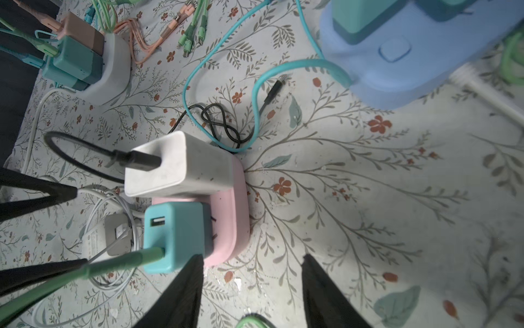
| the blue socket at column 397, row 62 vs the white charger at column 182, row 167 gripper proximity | the white charger |
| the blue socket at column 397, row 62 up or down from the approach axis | up |
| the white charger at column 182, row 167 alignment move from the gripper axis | left by 40 mm, then up by 36 mm |
